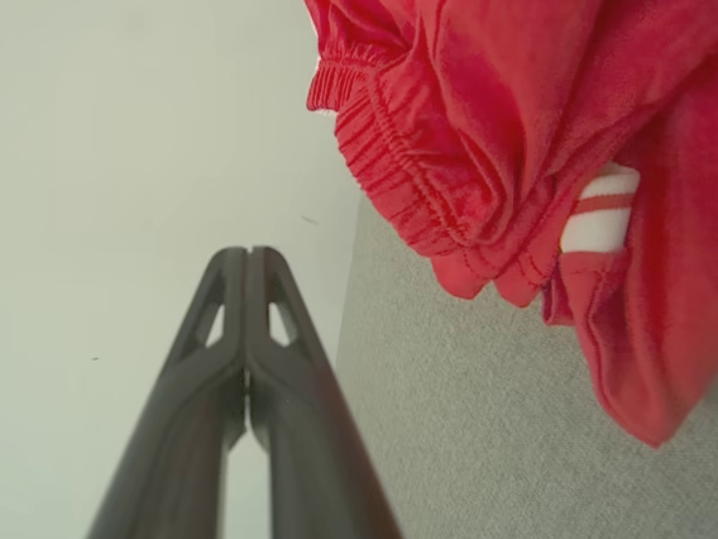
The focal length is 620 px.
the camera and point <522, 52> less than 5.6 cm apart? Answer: Nope.
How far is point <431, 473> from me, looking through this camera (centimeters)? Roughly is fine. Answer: 31 cm.
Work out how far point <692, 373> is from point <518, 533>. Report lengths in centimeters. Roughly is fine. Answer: 12 cm.
